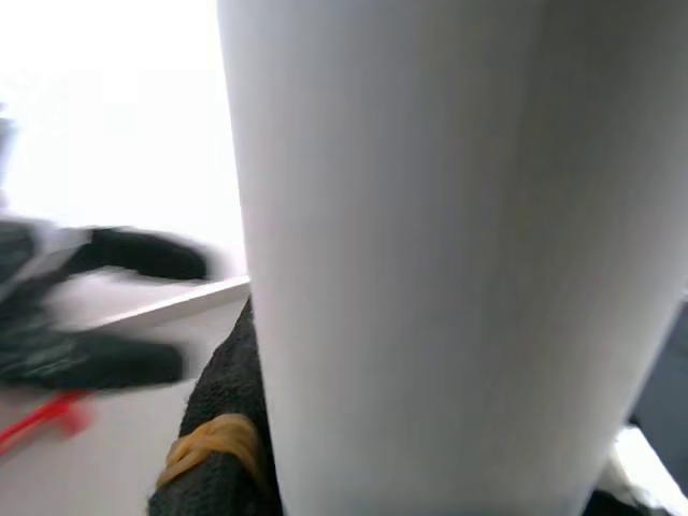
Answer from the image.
Where along the depth axis is point (x=370, y=354), counting from the camera? Use centimeters. Answer: 5.7 cm.
please estimate depth for point (x=13, y=234)
Use centimeters. Answer: 17.5 cm.
For the log: distance between point (x=672, y=175) and point (x=13, y=234)? Use centimeters. Answer: 21.2 cm.
How far into the scene is point (x=531, y=461), counting from the camera? Use centimeters. Answer: 6.2 cm.
whats closer to the camera point (x=14, y=268) or point (x=672, y=175) Answer: Point (x=672, y=175).
what depth is point (x=483, y=180) at
Use centimeters. Answer: 4.9 cm.
What's the length of the vector from point (x=483, y=180) to point (x=370, y=354)? Use centimeters. Answer: 2.6 cm.
